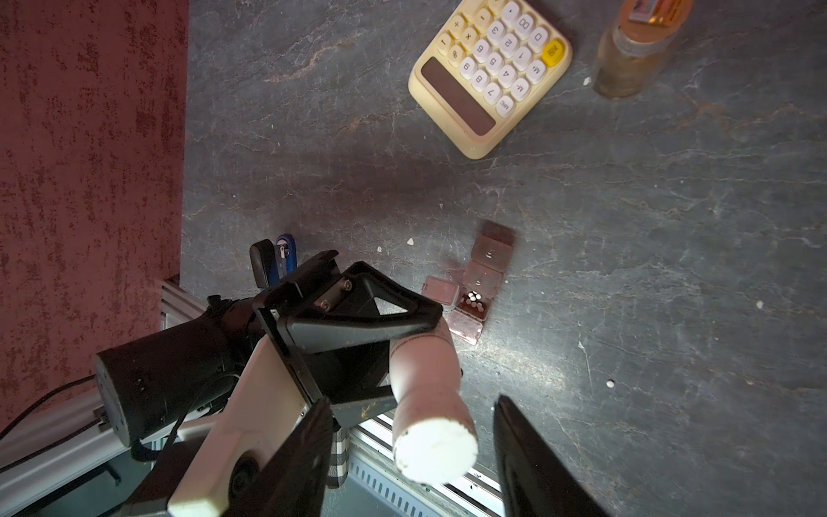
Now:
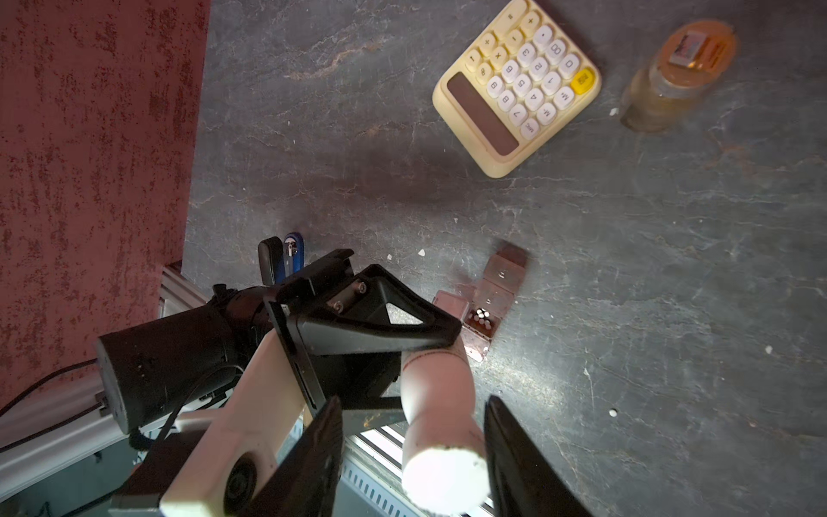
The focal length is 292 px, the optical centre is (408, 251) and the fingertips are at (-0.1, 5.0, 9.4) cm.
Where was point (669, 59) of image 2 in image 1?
[628, 16]
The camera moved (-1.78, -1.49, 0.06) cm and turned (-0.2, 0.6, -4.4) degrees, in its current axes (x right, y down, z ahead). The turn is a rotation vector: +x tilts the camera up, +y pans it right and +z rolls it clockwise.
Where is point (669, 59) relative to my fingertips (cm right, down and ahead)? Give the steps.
Same point in image 1: (628, 16)
Lens distortion: small
With the camera's turn undone = (628, 16) rotated by (0.2, -0.6, 4.4) degrees = (641, 34)
Disparity in x = 641 - 669 = -28 px
Pixels from centre = 641 - 408 = 233 px
Depth = (focal length · move right - pixels from centre · move ahead) / disparity = (292 · (-1.78) - 233 · 0.06) / (-28) = (-519.76 - 13.98) / (-28) = -533.74 / (-28) = 19.1 cm
Right of the camera ≈ 17.1 cm
Down from the camera ≈ -11.8 cm
Offset = (right, down, depth) - fingertips = (17.1, -11.8, 19.1) - (-0.1, 5.0, 9.4) = (17.2, -16.8, 9.7) cm
Would closing now pinch that exact spot? no
